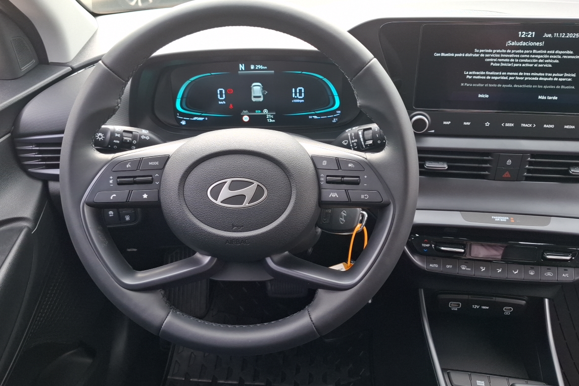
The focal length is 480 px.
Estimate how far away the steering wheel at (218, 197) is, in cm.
52.0
